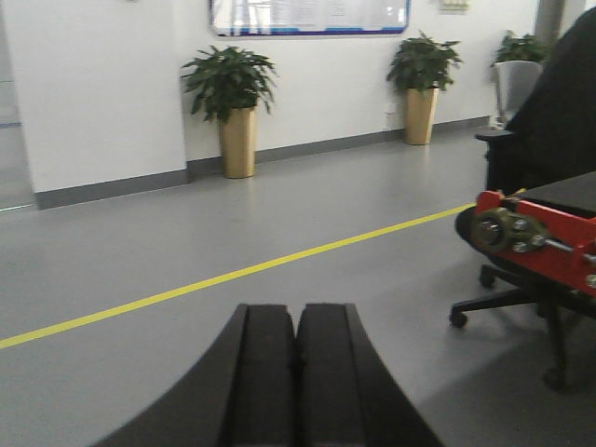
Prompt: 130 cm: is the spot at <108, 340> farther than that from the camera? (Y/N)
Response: Y

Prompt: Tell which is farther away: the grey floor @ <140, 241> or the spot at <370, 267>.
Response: the grey floor @ <140, 241>

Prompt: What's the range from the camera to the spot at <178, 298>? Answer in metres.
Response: around 1.945 m

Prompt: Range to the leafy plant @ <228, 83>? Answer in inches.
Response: around 130.0 in

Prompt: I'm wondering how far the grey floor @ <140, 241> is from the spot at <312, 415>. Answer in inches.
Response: around 101.3 in

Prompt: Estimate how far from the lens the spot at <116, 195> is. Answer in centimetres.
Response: around 327.8 cm

